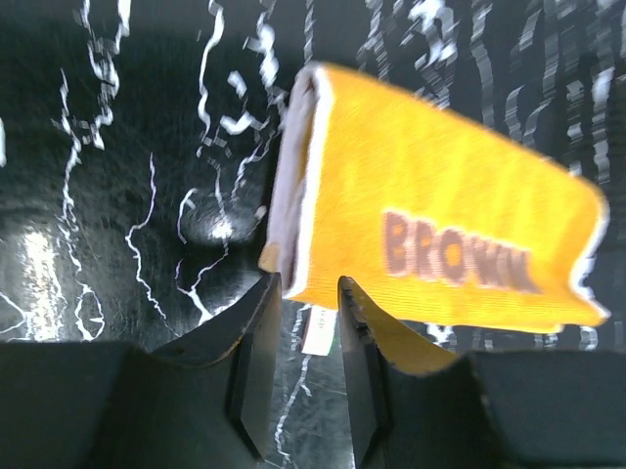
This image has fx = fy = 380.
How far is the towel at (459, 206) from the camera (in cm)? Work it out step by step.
Physical size: about 12.3 cm
Edges: (443, 325), (471, 122)
Apparent size = sqrt((471 - 443)^2 + (325 - 122)^2) = 205 px
Depth = focal length * physical size / apparent size = 380 * 12.3 / 205 = 22.8 cm
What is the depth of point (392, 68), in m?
0.237
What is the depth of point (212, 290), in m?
0.202
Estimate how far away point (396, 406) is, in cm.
5.3
